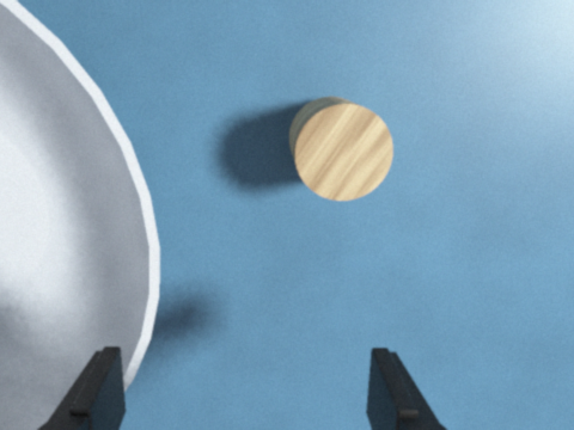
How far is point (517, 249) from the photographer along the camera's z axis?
0.20 meters

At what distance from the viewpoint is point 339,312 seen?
20.9cm

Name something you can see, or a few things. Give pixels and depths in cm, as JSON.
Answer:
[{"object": "cylinder", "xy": [340, 148], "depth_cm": 15.3}]

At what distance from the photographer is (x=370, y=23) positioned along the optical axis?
17.6 centimetres

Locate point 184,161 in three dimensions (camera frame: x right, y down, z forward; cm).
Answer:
(-3.9, -2.0, 18.7)

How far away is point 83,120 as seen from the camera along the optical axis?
6.11 inches

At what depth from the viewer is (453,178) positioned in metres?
0.19

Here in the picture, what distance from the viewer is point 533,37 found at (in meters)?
0.18

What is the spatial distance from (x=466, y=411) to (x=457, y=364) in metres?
0.03

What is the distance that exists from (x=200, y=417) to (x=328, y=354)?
65 millimetres

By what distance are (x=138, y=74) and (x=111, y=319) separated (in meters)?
0.09

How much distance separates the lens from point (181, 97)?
180 millimetres

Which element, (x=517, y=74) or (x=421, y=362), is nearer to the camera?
(x=517, y=74)

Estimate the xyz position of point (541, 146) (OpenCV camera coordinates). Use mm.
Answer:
(94, -26, 192)

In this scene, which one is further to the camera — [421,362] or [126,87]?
[421,362]

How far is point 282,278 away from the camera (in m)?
0.20

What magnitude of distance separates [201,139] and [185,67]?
0.086ft
